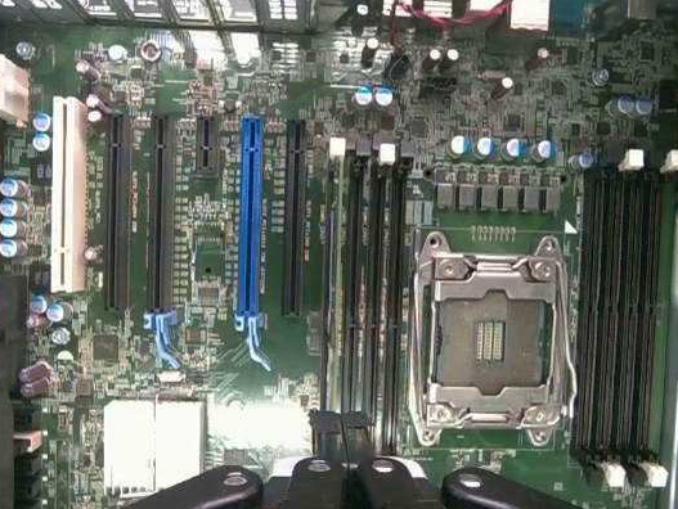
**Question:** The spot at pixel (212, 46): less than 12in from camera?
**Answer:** Yep

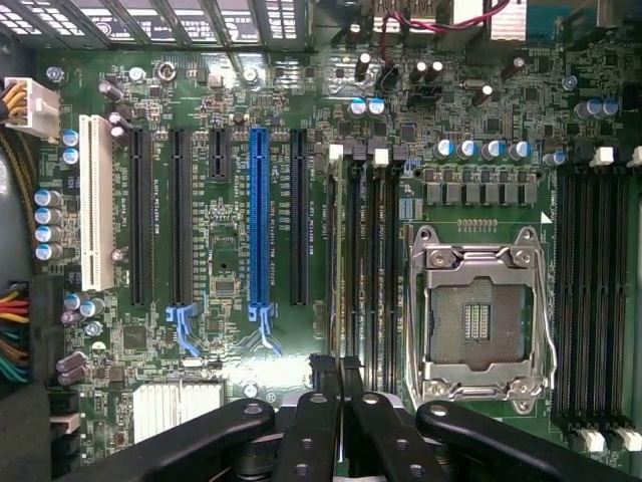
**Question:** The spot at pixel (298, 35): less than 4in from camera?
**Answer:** Nope

